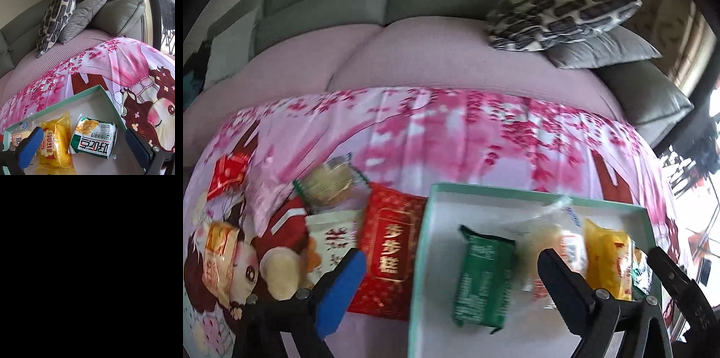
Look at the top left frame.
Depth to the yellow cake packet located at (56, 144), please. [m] 0.117 metres.
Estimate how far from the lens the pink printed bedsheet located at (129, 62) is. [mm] 246 millimetres.
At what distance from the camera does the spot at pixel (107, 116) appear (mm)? 166 millimetres.
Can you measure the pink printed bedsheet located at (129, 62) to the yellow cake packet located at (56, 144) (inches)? 10.0 inches.
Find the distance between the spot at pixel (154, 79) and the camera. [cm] 18.5 centimetres.
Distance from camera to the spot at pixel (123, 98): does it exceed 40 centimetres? No.
